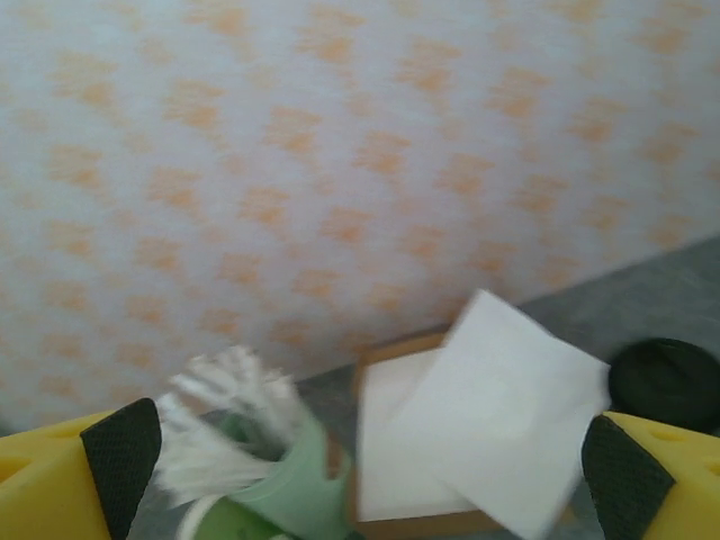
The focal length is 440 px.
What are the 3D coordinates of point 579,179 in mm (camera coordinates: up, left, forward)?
(98, -243, 493)

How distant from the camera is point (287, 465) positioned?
392mm

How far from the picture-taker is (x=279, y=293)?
1.848ft

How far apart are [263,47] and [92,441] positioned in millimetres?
388

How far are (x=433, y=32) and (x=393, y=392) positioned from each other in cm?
39.2

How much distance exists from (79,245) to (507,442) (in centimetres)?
51.4

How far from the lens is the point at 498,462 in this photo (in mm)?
418

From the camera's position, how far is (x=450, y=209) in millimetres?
505

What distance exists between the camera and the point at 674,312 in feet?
1.651

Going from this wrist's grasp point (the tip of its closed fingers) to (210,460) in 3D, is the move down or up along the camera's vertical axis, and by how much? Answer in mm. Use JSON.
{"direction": "down", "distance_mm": 127}

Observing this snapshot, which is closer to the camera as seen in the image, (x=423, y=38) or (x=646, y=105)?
(x=423, y=38)

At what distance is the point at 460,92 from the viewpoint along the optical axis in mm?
425

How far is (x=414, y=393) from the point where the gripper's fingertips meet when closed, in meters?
0.441

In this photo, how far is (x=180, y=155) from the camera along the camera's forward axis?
445mm

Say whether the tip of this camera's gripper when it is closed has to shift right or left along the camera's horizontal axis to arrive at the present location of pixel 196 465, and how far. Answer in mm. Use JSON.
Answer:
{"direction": "left", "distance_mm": 138}

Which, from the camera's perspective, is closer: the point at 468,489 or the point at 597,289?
the point at 468,489

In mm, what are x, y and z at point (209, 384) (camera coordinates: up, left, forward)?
(-111, 146, 413)

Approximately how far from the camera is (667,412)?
32.4 cm

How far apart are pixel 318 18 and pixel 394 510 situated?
18.15 inches

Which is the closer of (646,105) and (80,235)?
(646,105)

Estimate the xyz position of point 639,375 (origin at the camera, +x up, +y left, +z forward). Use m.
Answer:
(-0.087, -0.221, 0.350)

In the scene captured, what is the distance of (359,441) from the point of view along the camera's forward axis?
0.551m

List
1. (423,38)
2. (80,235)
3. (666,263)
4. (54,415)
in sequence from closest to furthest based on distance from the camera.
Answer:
(423,38), (80,235), (666,263), (54,415)

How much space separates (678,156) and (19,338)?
33.22 inches

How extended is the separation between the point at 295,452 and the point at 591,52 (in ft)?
1.515

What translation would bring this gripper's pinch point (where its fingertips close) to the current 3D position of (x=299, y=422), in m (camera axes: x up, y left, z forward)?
(-0.109, 0.060, 0.313)

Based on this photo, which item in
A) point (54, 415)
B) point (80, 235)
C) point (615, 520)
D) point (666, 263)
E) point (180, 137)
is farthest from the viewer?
point (54, 415)
